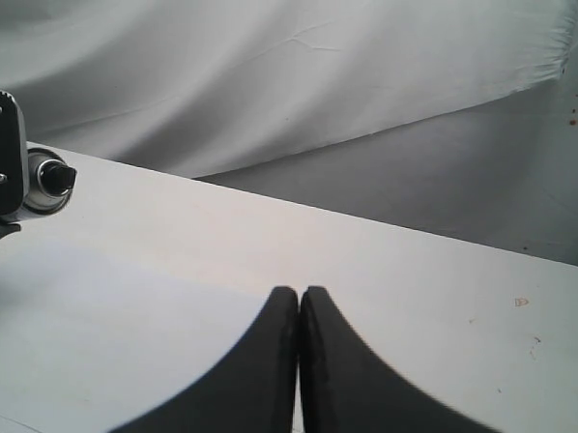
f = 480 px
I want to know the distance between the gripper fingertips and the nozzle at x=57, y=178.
13.3 inches.
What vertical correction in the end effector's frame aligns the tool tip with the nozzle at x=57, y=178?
Down: 1.5 inches.
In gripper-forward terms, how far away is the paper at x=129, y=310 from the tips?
12.0 inches.
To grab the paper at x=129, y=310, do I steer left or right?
Left.
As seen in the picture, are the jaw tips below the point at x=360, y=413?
No.
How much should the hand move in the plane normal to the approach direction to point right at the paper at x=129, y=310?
Left: 6.2 inches; down: 7.1 inches.
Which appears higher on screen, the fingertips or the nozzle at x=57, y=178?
The nozzle at x=57, y=178.
